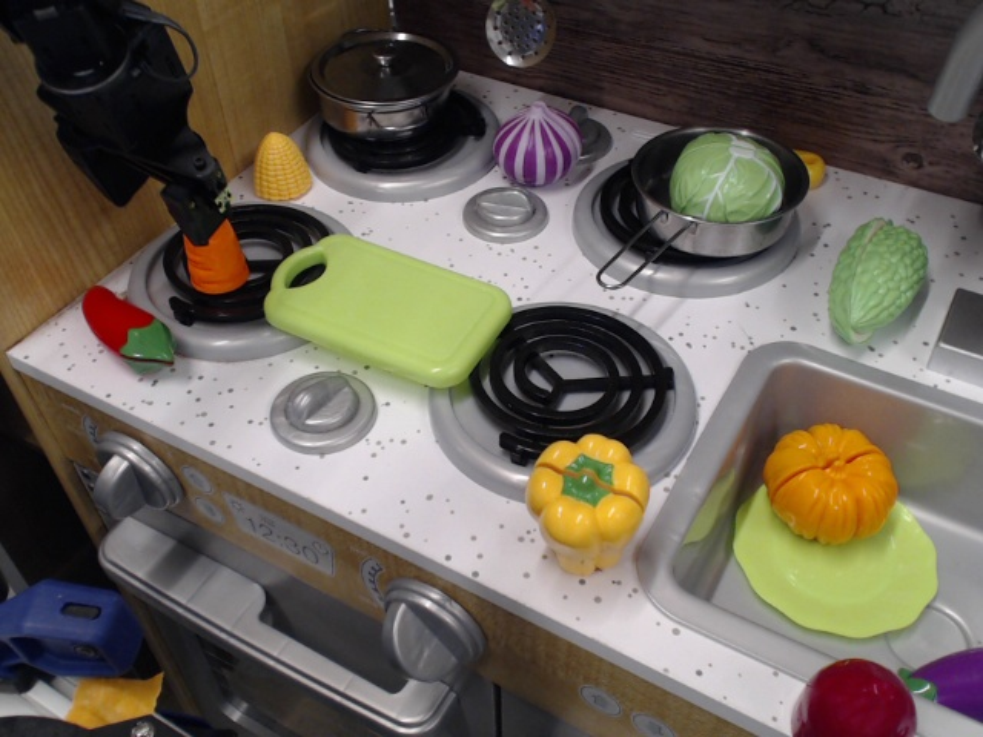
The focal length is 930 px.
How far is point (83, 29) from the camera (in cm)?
36.8
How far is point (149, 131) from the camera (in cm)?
42.7
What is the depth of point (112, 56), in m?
0.384
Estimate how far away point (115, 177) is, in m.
0.481
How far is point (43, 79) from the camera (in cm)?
38.5
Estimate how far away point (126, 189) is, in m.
0.492
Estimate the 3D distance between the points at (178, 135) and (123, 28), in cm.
5.0
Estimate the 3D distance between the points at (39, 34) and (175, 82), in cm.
7.1
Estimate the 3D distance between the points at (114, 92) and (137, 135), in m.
0.027
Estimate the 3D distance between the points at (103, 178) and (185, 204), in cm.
7.0
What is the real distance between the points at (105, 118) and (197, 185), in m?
0.048
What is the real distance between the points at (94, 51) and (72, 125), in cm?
8.2
